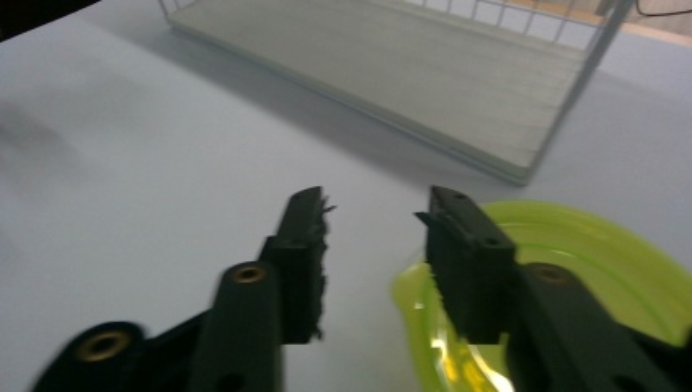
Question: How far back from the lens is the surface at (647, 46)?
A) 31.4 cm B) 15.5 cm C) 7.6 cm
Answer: A

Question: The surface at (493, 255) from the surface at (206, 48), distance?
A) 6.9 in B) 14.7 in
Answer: B

